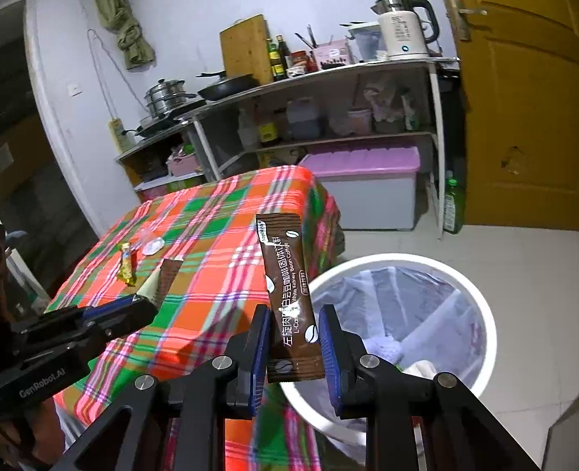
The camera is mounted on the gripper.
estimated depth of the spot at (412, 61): 602 mm
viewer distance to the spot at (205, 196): 583 mm
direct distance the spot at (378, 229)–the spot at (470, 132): 600 mm
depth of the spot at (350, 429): 168 mm
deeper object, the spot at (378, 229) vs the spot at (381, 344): the spot at (378, 229)
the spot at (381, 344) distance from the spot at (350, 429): 225 mm
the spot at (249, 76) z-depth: 1077 mm
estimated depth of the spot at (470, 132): 749 mm
